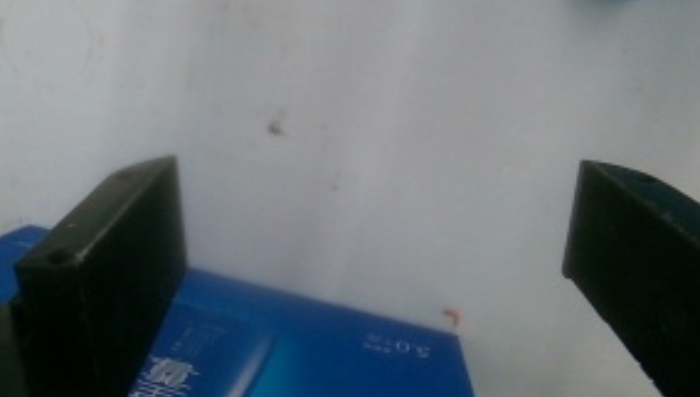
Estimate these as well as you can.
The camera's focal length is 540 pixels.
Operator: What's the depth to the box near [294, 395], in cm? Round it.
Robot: About 21 cm.
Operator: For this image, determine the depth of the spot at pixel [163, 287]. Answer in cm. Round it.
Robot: The spot at pixel [163, 287] sits about 10 cm away.
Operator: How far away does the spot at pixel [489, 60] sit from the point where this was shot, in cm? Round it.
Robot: 26 cm or so.
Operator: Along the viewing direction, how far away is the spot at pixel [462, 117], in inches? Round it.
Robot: 10 in, roughly.
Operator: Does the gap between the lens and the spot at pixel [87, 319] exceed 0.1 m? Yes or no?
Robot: No
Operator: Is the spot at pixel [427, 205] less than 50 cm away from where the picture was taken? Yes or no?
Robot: Yes
